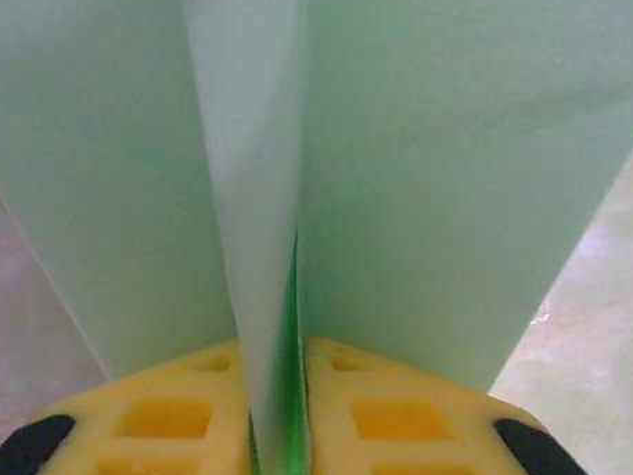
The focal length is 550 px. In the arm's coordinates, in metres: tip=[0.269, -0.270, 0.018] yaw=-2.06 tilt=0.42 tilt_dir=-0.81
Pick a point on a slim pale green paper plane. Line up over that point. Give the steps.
Slim pale green paper plane: at (366, 47)
Spot straight below the gripper: (281, 328)
Gap right in the image ~ 0.015 m
Gap up in the image ~ 0.049 m
Image right, in the arm's axes = (cos(yaw), sin(yaw)) = (cos(-2.06), sin(-2.06)) = (-0.470, -0.883)
Image up, in the arm's axes = (-sin(yaw), cos(yaw)) = (0.883, -0.470)
Move = gap right * image right + gap up * image up = 0.015 * (-0.470, -0.883) + 0.049 * (0.883, -0.470) = (0.036, -0.036) m
New position = tip + move = (0.269, -0.270) + (0.036, -0.036) = (0.305, -0.306) m
Length of the move = sqrt(0.036**2 + (-0.036)**2) = 0.051 m
Lined up to begin with (within 0.02 m)? 0.051 >= 0.02, so no
